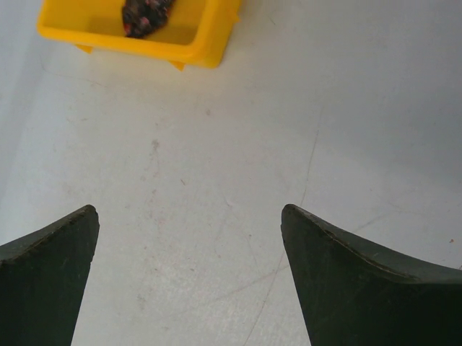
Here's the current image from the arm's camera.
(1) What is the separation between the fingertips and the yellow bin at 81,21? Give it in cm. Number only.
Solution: 37.0
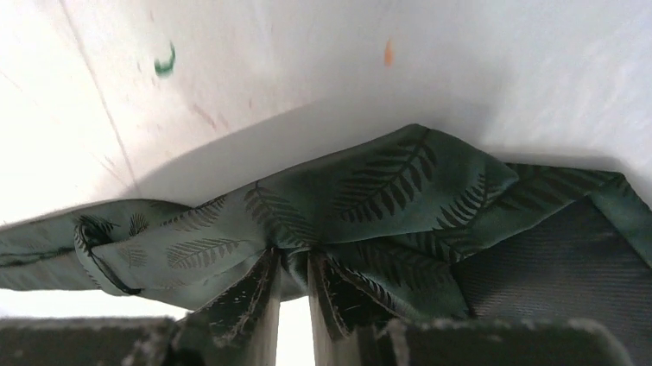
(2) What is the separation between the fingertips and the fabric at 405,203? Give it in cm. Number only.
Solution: 5.6
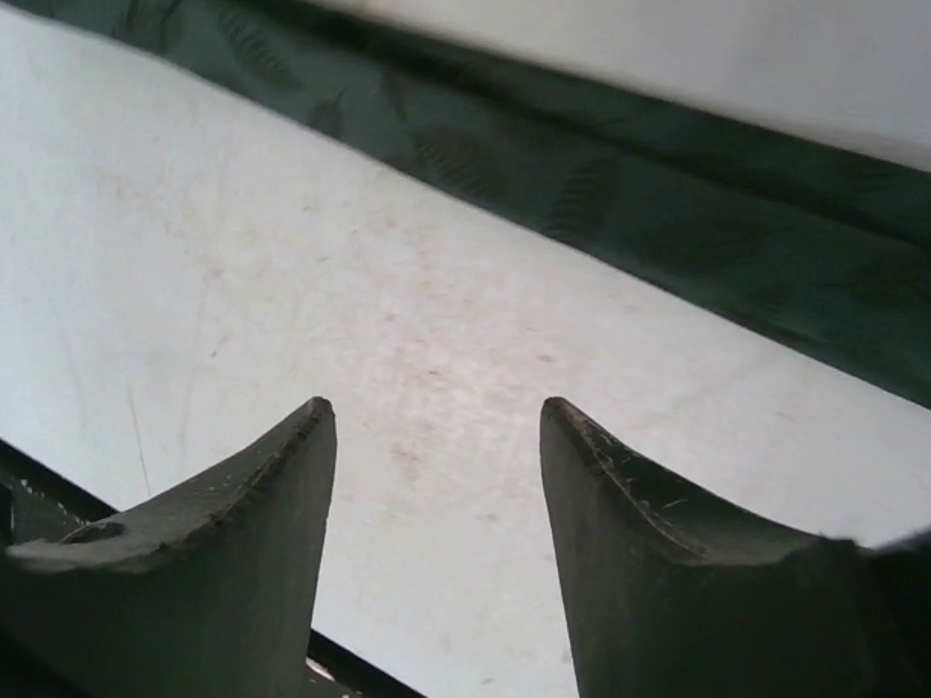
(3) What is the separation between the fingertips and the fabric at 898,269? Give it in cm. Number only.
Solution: 13.1
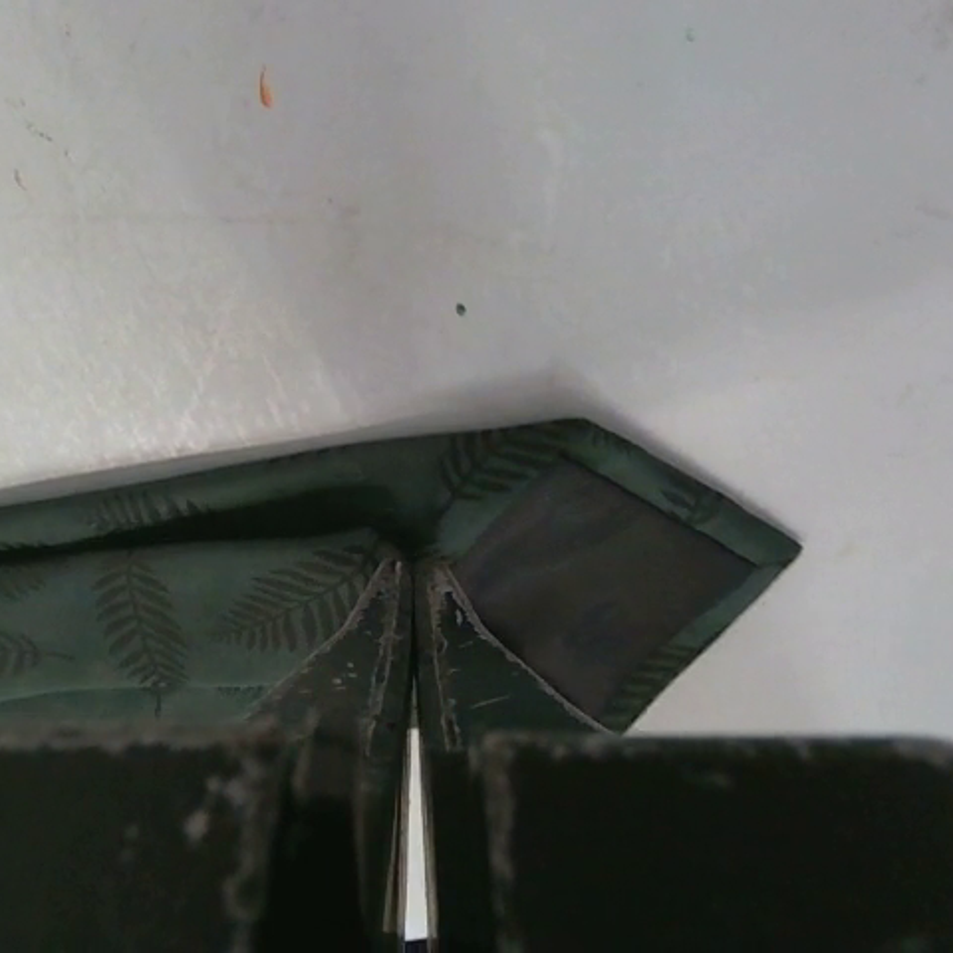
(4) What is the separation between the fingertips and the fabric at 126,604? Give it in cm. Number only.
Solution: 5.9
